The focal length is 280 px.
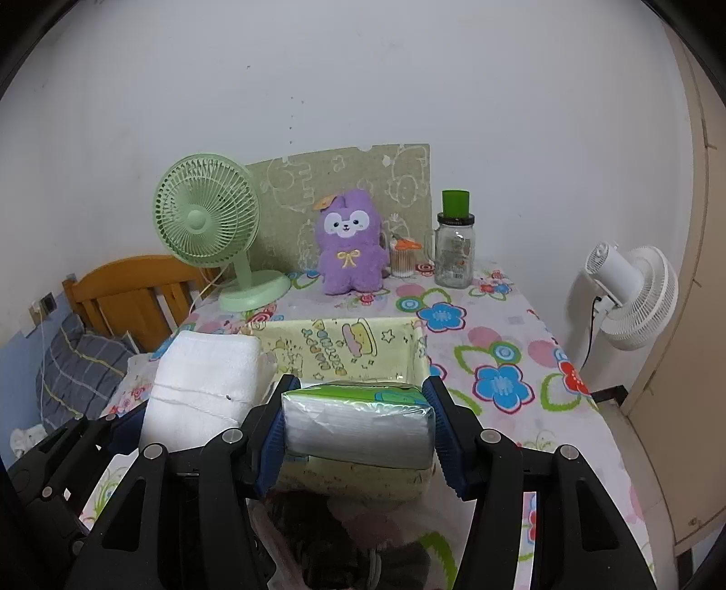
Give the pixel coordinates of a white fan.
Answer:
[635, 291]

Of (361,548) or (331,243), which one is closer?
(361,548)

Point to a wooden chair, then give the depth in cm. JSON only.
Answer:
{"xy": [131, 291], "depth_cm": 71.3}

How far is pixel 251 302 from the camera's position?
0.543 meters

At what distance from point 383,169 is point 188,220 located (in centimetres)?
40.9

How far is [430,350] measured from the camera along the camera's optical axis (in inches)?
15.09

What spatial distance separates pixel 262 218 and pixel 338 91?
350mm

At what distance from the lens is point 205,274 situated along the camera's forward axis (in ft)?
2.168

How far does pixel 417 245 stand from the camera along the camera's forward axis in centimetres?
53.2

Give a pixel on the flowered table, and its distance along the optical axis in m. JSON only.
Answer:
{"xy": [499, 363], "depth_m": 0.339}

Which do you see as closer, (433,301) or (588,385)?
(433,301)

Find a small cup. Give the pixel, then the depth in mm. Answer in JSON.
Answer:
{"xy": [402, 259], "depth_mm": 572}

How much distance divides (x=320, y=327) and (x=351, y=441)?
8.32 inches

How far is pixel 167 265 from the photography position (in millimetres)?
659

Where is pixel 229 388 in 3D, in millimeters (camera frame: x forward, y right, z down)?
(114, -60, 35)

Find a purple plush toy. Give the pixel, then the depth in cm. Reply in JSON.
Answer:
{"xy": [350, 250], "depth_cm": 52.6}

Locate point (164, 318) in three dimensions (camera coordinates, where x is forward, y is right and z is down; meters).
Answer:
(0.796, -0.677, 0.025)

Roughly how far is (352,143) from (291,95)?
0.185 m

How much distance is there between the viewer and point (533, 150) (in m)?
0.485

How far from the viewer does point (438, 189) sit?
56.8 cm

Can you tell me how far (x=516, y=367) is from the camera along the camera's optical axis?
32.7 cm

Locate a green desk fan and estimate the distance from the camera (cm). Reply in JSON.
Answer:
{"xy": [209, 227], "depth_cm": 40.8}

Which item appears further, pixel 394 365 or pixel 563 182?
pixel 563 182
